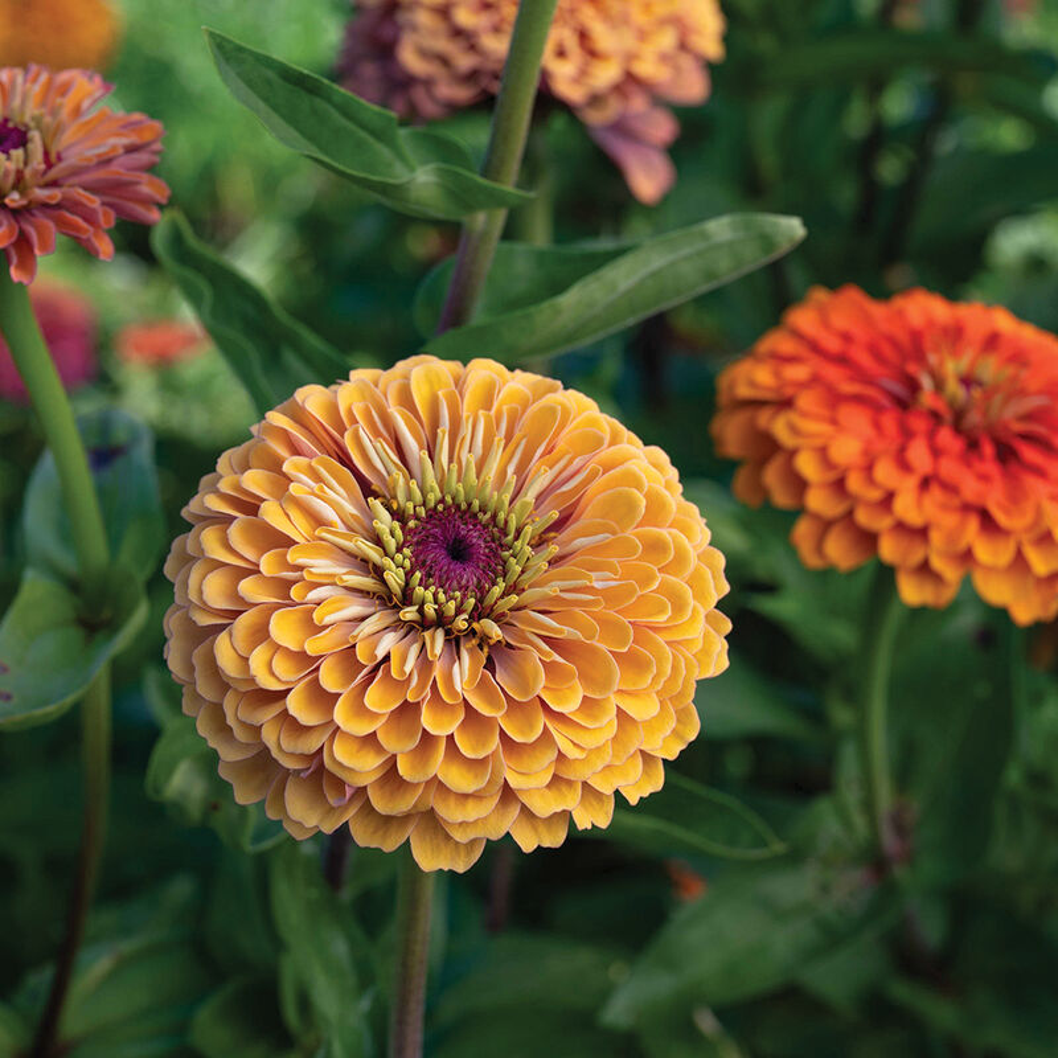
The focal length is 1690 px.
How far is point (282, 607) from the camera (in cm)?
22.5
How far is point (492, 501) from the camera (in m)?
0.243
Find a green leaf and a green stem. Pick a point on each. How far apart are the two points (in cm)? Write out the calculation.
Green leaf: at (616, 287), depth ≈ 27.4 cm
Green stem: at (878, 704), depth ≈ 31.4 cm
Gap in the image plane ≈ 8.8 cm
Depth gap = 31.4 - 27.4 = 4.0 cm
Total distance = √(gap in the image plane² + depth gap²) = √(8.8² + 4.0²) = 9.7 cm
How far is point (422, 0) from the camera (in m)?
0.335
